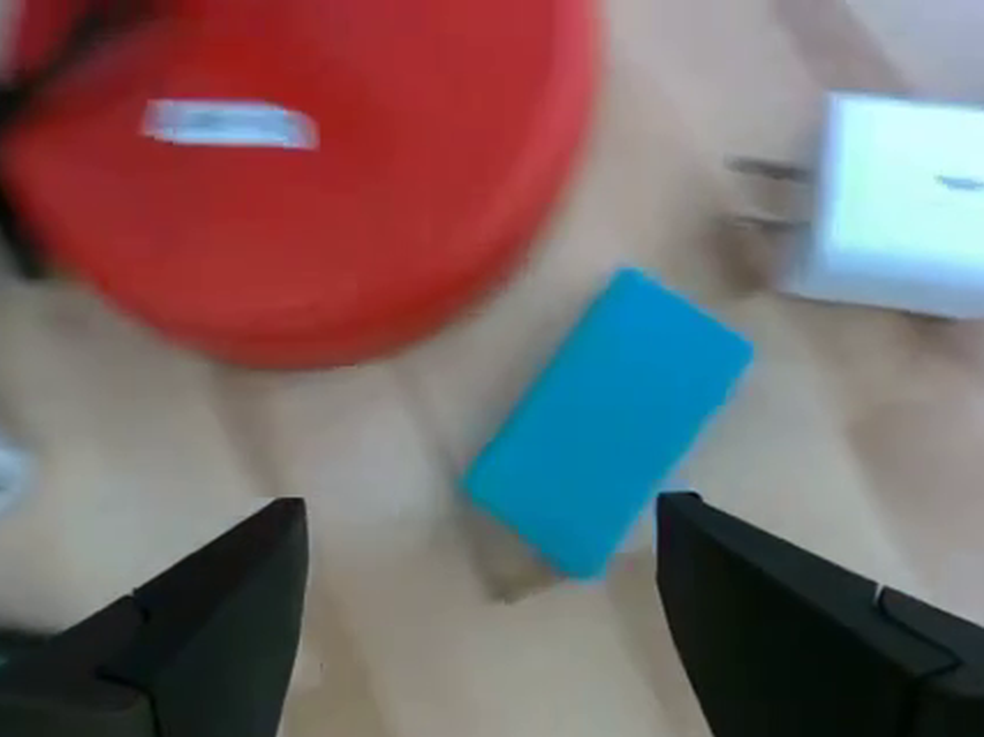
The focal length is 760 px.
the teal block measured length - 2.5 in
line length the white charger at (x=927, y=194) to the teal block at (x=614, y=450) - 3.3 in
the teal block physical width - 1.4 in
